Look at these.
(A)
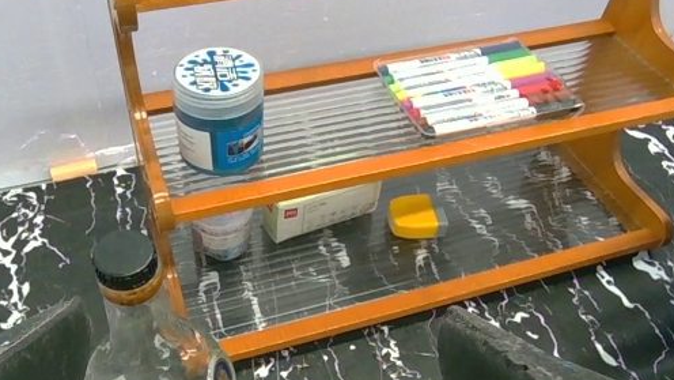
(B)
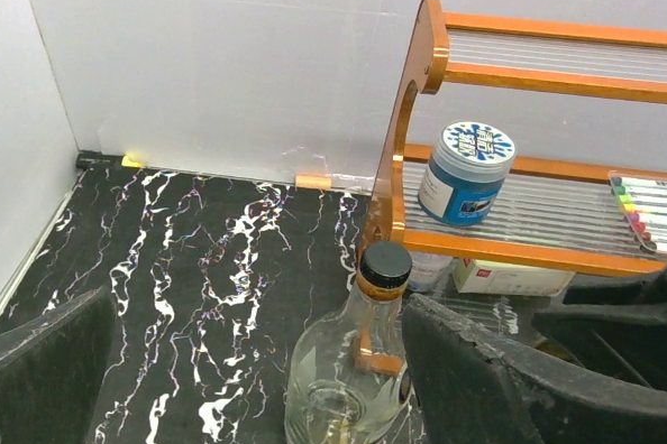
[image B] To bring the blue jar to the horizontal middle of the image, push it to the left.
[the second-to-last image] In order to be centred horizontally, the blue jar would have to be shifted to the right.
